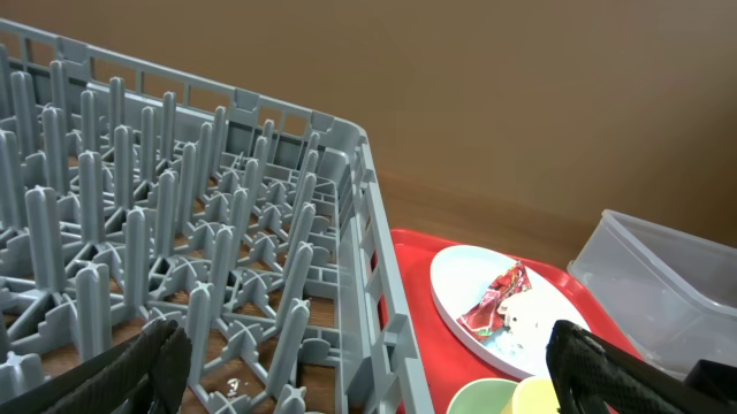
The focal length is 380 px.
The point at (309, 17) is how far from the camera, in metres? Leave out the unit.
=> 0.514
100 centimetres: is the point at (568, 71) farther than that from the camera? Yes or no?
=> no
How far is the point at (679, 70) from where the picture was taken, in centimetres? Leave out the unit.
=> 59.8
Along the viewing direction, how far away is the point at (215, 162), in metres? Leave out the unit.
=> 0.434
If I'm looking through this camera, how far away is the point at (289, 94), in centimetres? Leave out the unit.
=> 56.7
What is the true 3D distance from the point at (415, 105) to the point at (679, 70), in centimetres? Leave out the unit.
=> 43.5
